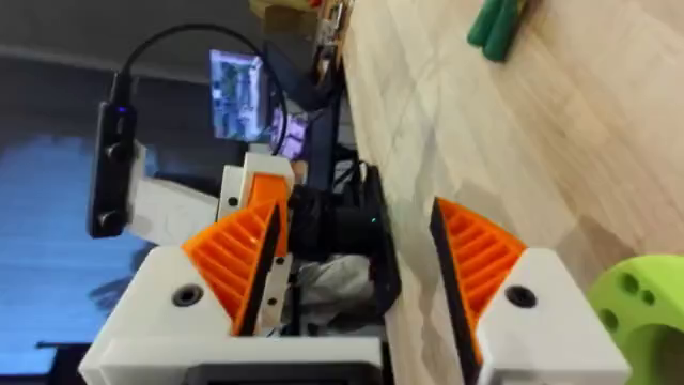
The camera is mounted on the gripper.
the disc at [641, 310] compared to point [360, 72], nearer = the disc at [641, 310]
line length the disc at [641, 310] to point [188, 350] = 6.4 inches
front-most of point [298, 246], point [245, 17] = point [298, 246]
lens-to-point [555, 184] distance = 9.0 inches
